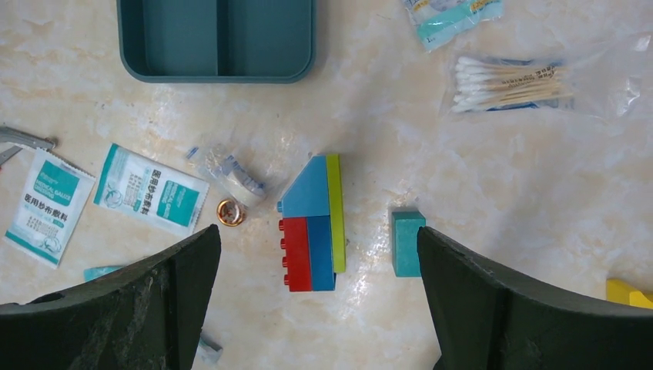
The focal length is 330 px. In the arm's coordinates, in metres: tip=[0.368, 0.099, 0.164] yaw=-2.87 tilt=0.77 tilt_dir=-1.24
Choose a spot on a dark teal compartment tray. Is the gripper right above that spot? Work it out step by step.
Dark teal compartment tray: pixel (200, 42)
Where the gripper would land: (328, 199)
Error right in the picture ≈ -0.112 m
Error up in the picture ≈ 0.130 m
Picture right, in the arm's axes = (cos(yaw), sin(yaw)) = (cos(-2.87), sin(-2.87)) = (-0.963, -0.268)
Picture up, in the arm's axes = (-sin(yaw), cos(yaw)) = (0.268, -0.963)
Move = error right × picture right + error up × picture up = -0.112 × (-0.963, -0.268) + 0.130 × (0.268, -0.963) = (0.143, -0.095) m
New position = tip + move = (0.368, 0.099) + (0.143, -0.095) = (0.511, 0.004) m
Distance to move = √(0.143² + (-0.095)²) = 0.172 m
Lined up (within 0.02 m)? 0.172 ≥ 0.02, so no
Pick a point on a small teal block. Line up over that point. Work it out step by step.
Small teal block: pixel (409, 221)
Where the gripper would land: (328, 199)
Error right in the picture ≈ 0.066 m
Error up in the picture ≈ -0.018 m
Picture right, in the arm's axes = (cos(yaw), sin(yaw)) = (cos(-2.87), sin(-2.87)) = (-0.963, -0.268)
Picture up, in the arm's axes = (-sin(yaw), cos(yaw)) = (0.268, -0.963)
Move = error right × picture right + error up × picture up = 0.066 × (-0.963, -0.268) + (-0.018) × (0.268, -0.963) = (-0.068, 0.000) m
New position = tip + move = (0.368, 0.099) + (-0.068, 0.000) = (0.300, 0.099) m
Distance to move = √((-0.068)² + 0.000²) = 0.068 m
Lined up already (within 0.02 m)? 0.068 ≥ 0.02, so no
